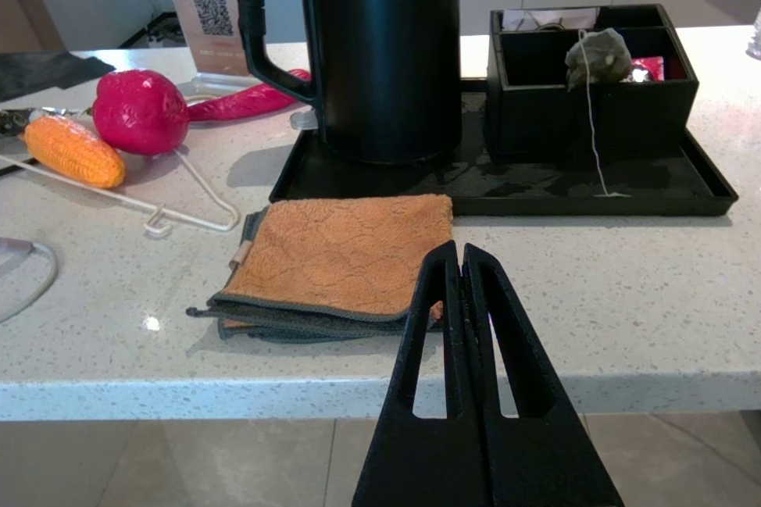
After turning the image a quarter turn clockwise, would the red toy tomato near <139, 106> sit above or below the handle? Answer in JSON.
Answer:
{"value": "above"}
When the black kettle is spotted after the red toy tomato near <139, 106> during a straight side-to-side glance across the photo, toward which side, left or right, is the glance moving? Answer in JSON.
Answer:
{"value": "right"}
Does the tea bag near <601, 49> appear somewhere other than right of the photo's centre? Answer in JSON.
Answer:
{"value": "no"}
